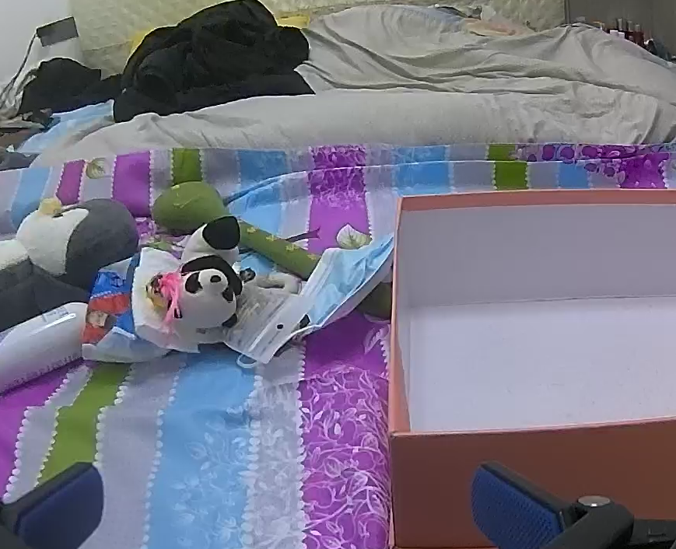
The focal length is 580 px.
> Which one is closer to the lens, the surface at (1,124) or the surface at (390,105), in this image?
The surface at (390,105).
> Can you tell how far the surface at (172,156) is from the camera?
Approximately 86.5 cm.
> depth from camera for the surface at (436,56)
Depth: 114.6 cm.
> How far away does the surface at (513,100) sit from the point where this was shot?
Maybe 91.0 cm.
> Can you tell how far the surface at (68,101) is from the camera?
It's roughly 182.0 cm from the lens.
